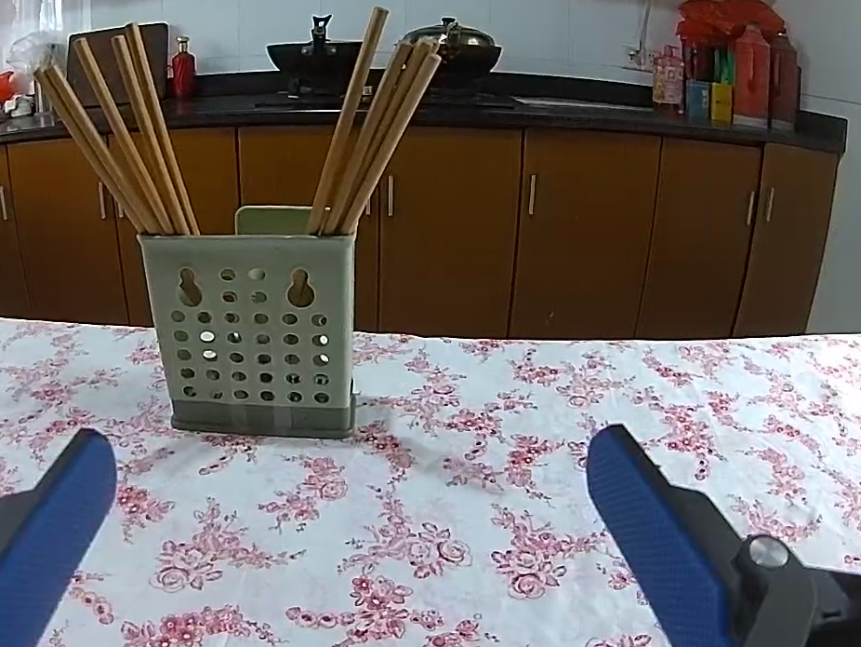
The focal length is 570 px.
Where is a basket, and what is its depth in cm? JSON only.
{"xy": [254, 313], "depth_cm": 34.6}
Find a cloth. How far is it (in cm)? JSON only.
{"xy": [399, 632], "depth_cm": 22.8}
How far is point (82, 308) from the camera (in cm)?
165.8
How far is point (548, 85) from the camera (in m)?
1.896
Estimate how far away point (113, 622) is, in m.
0.222
